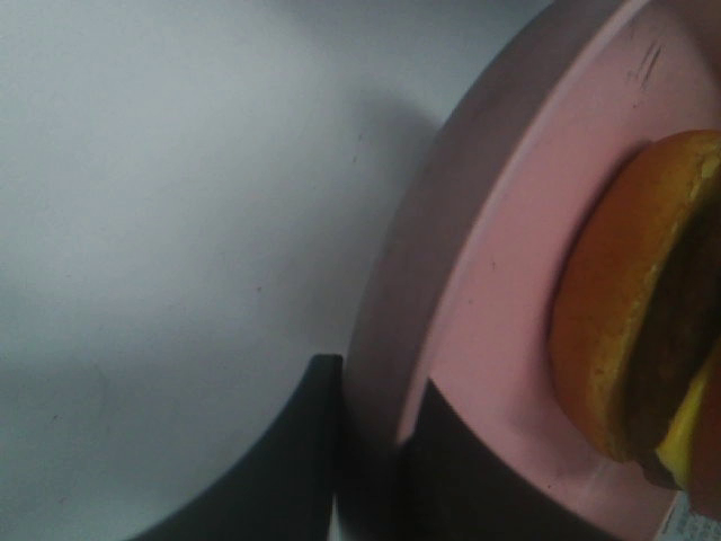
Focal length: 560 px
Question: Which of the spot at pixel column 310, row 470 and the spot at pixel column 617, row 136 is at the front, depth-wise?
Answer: spot at pixel column 310, row 470

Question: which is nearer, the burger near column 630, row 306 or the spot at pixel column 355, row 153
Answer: burger near column 630, row 306

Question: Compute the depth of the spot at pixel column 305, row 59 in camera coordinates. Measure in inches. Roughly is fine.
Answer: 9

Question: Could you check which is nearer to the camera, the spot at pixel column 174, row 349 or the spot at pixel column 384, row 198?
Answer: spot at pixel column 174, row 349

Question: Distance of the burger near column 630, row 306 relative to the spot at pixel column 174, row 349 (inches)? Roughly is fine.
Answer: 6

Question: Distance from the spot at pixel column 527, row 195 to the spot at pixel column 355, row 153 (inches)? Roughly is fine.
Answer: 5

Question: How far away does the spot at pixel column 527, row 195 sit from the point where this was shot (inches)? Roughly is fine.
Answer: 5

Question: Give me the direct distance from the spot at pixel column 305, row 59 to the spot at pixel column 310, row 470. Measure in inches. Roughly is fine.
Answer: 7

